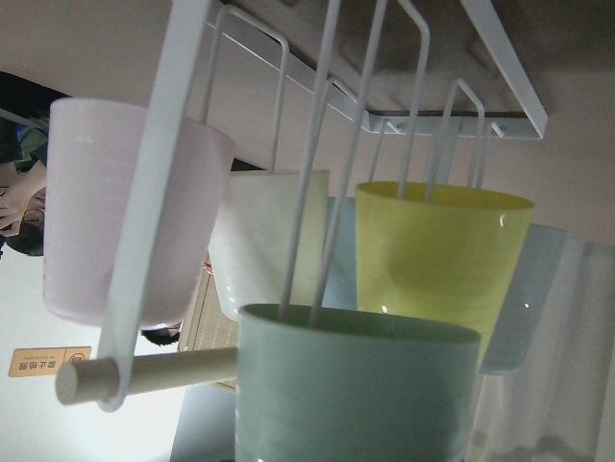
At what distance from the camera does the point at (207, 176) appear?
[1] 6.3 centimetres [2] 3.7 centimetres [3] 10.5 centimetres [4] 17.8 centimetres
[4]
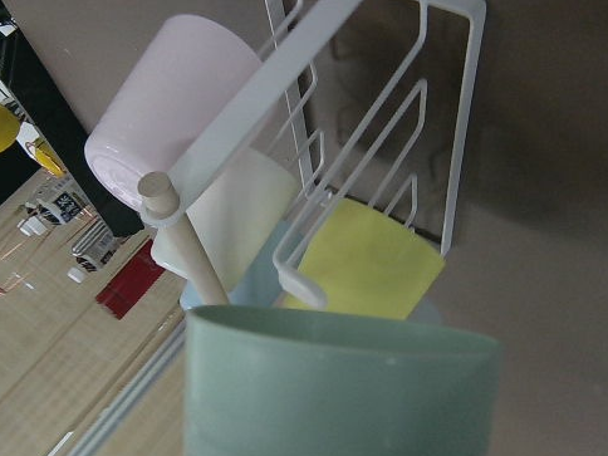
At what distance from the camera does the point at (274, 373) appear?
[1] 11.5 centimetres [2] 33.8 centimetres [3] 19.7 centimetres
[1]
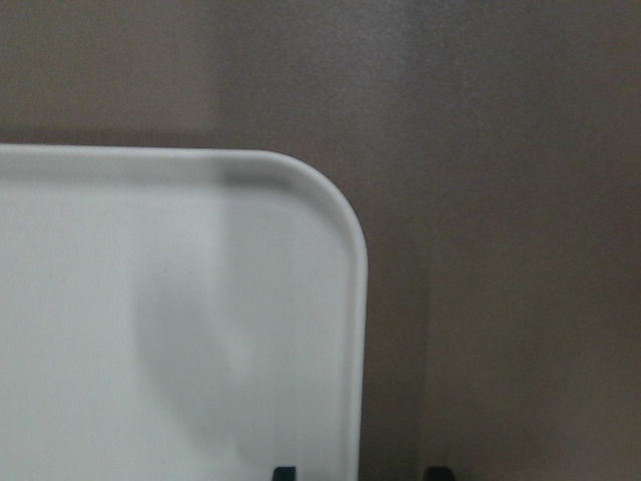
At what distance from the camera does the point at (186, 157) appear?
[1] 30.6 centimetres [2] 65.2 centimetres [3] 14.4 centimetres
[3]
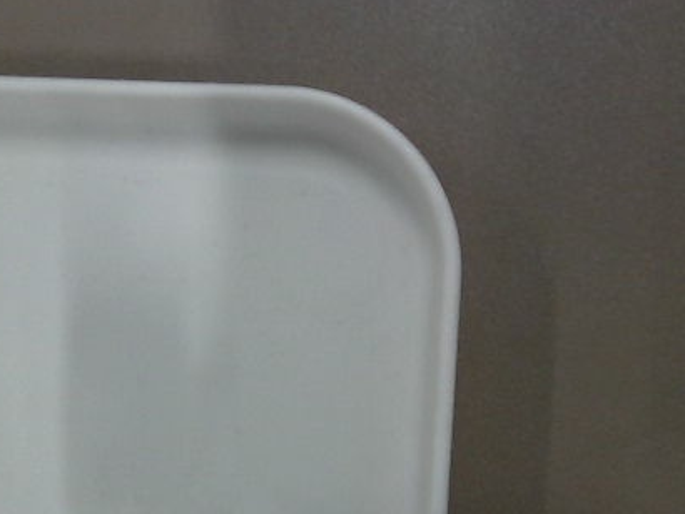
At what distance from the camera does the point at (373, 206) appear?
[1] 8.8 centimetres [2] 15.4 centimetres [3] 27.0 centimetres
[2]
